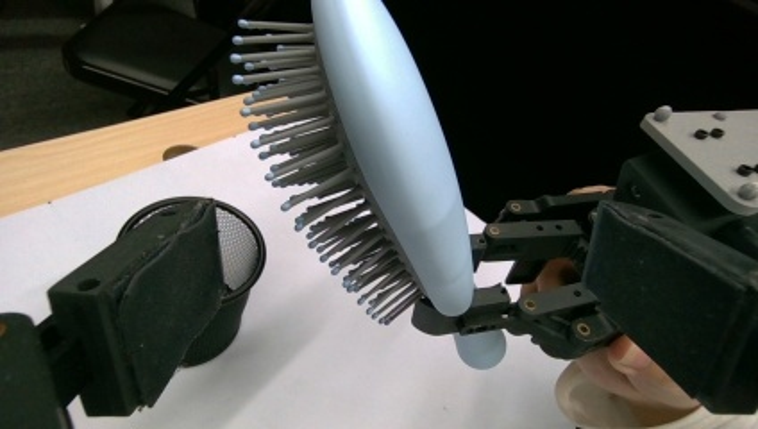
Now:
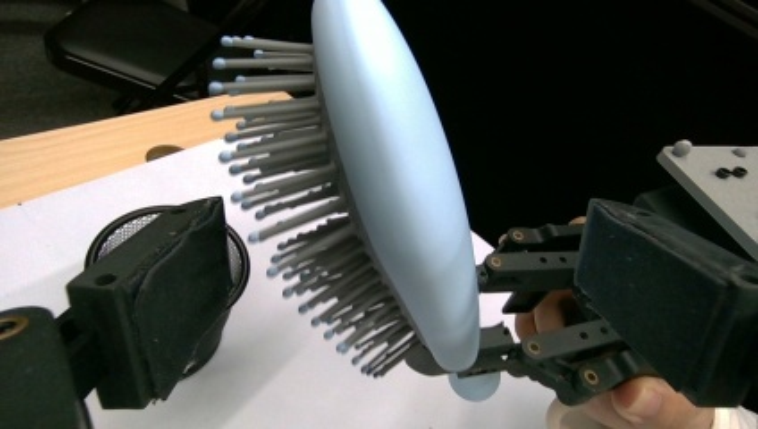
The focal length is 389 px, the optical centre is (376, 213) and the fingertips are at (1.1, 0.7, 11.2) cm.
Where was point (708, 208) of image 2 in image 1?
[688, 168]
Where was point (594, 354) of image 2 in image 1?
[588, 313]
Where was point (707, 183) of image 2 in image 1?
[685, 144]
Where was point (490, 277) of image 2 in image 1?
[489, 245]
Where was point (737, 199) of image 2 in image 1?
[715, 158]
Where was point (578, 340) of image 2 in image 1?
[571, 297]
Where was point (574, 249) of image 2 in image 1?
[572, 219]
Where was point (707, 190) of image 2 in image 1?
[685, 151]
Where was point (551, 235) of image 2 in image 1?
[548, 205]
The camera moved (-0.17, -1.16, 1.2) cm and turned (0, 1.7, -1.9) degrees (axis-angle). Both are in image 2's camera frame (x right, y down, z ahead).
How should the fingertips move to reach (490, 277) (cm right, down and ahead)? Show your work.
Same point in image 1: (489, 245)
Lens distortion: small
Corrected for the turn = (489, 245) rotated by (0, -1.7, 1.9) degrees = (475, 248)
Disparity in y = 248 − 277 = -29 px
Pixels from centre = 248 − 213 = 35 px
Depth = (focal length × move down − pixels from centre × move ahead) / disparity = (389 × (-1.16) − 35 × 1.2) / (-29) = (-451.24 − 42) / (-29) = -493.24 / (-29) = 17.0 cm
Right of the camera = (x − centre x) × depth / focal length = (490 − 376) × 17.0 / 389 = 5.0 cm
Down from the camera = (y − centre y) × depth / focal length = (277 − 213) × 17.0 / 389 = 2.8 cm
Offset = (right, down, depth) − fingertips = (5.0, 2.8, 17.0) − (1.1, 0.7, 11.2) = (3.9, 2.1, 5.8) cm
Would the fingertips close on that exact spot? no
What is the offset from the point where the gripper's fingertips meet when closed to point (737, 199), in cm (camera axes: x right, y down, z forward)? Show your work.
Same point in image 1: (715, 158)
Lens distortion: small
Corrected for the turn = (715, 158) rotated by (0, -1.7, 1.9) degrees = (697, 170)
Disparity in x = 697 − 737 = -40 px
Pixels from centre = 697 − 376 = 321 px
Depth = (focal length × move right − pixels from centre × move ahead) / disparity = (389 × (-0.17) − 321 × 1.2) / (-40) = (-66.13 − 385.2) / (-40) = -451.33 / (-40) = 11.3 cm
Right of the camera = (x − centre x) × depth / focal length = (737 − 376) × 11.3 / 389 = 10.5 cm
Down from the camera = (y − centre y) × depth / focal length = (199 − 213) × 11.3 / 389 = -0.4 cm
Offset = (right, down, depth) − fingertips = (10.5, -0.4, 11.3) − (1.1, 0.7, 11.2) = (9.4, -1.1, 0.1) cm
Would the fingertips close on that exact spot? no
